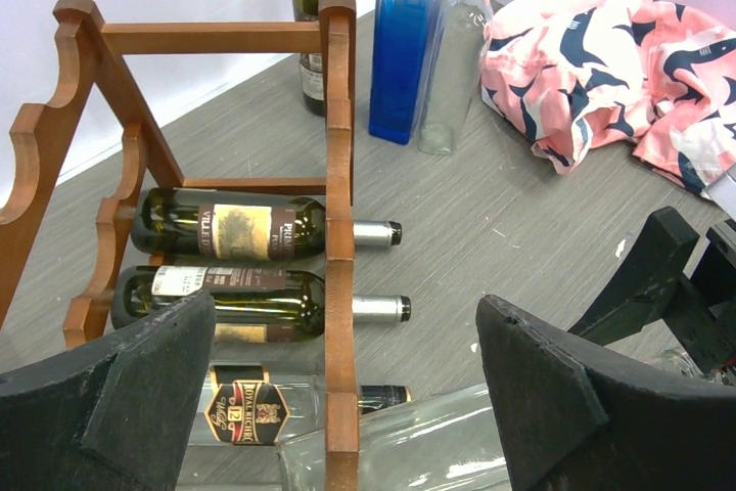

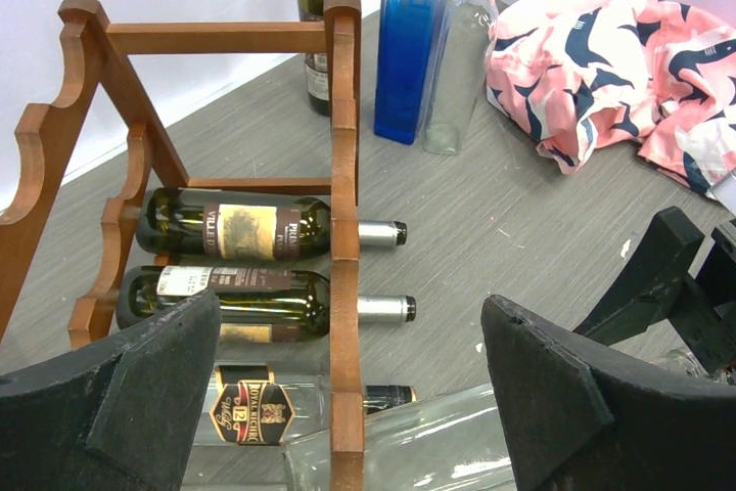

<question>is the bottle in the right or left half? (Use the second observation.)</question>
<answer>left</answer>
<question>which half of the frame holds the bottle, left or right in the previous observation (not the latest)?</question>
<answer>left</answer>
